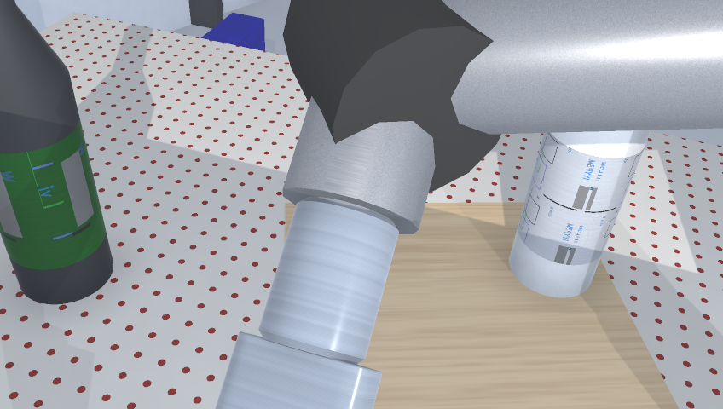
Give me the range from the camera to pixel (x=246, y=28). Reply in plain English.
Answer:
1945 millimetres, roughly.
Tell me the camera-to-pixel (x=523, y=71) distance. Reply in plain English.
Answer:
Estimated at 259 millimetres.
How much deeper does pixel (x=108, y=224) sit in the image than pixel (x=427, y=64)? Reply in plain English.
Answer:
Pixel (x=108, y=224) is 368 millimetres farther back.
